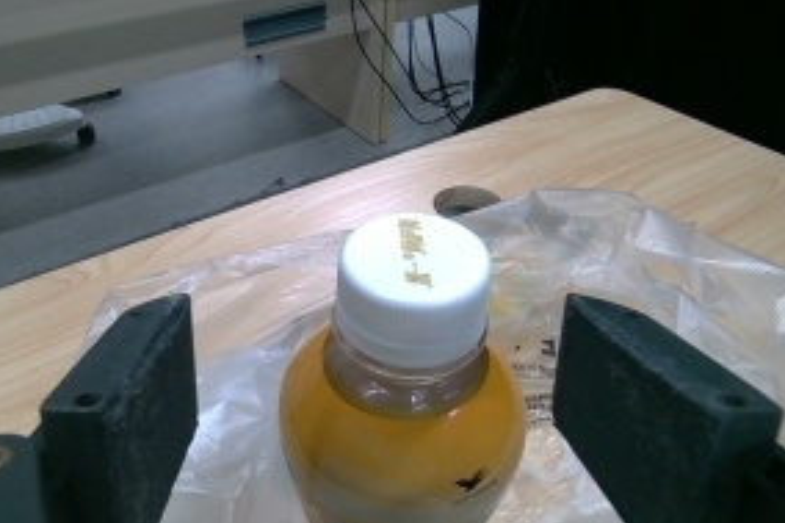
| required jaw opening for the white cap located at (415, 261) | 28 mm |
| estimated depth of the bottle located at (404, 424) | 122 mm |
